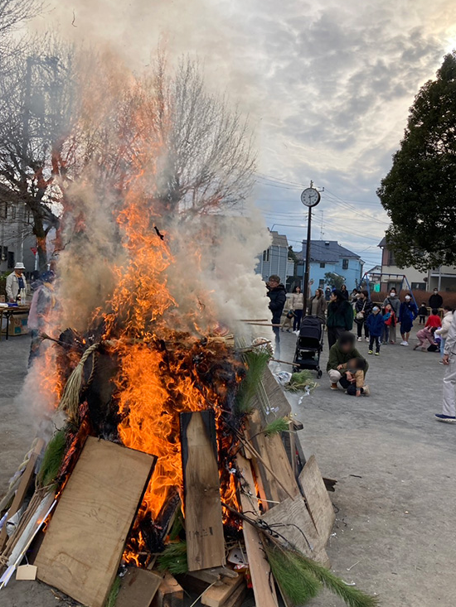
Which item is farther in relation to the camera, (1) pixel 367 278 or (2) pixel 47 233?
(1) pixel 367 278

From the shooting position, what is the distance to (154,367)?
366 cm

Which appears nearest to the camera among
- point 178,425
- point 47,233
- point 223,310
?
point 178,425

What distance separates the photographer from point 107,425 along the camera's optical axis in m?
3.57

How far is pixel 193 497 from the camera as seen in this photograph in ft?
10.5

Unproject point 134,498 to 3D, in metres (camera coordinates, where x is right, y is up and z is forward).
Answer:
(-0.62, -1.30, 3.13)

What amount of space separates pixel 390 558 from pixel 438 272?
43.0 metres

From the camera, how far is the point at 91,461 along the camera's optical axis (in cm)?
336

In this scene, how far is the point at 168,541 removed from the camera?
10.6 feet

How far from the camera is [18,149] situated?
494 inches

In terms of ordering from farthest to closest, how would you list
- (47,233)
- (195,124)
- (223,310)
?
1. (47,233)
2. (195,124)
3. (223,310)

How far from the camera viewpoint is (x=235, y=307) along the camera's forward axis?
4.38 meters

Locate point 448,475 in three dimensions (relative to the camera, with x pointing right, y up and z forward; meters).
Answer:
(2.48, -1.93, 5.26)

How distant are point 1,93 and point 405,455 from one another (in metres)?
10.9

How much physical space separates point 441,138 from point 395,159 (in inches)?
99.1

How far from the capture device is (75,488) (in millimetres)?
3328

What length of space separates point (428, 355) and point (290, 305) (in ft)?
19.0

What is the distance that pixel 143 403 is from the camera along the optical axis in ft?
11.8

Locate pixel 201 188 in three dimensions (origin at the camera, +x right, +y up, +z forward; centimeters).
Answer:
(-39, 168, 699)

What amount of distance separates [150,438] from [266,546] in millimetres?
1123

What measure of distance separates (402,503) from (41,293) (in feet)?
22.7

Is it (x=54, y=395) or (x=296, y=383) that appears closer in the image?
(x=54, y=395)

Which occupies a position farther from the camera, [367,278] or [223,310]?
[367,278]
